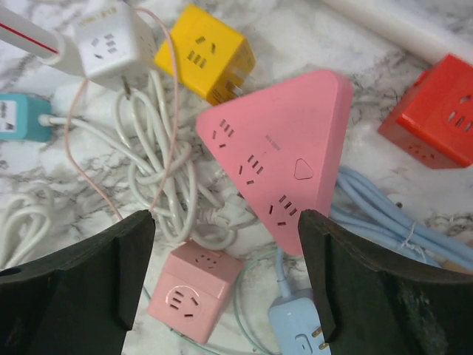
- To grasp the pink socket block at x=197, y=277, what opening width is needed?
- I'd say 5.9 centimeters.
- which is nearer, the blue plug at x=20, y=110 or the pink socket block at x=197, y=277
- That's the pink socket block.
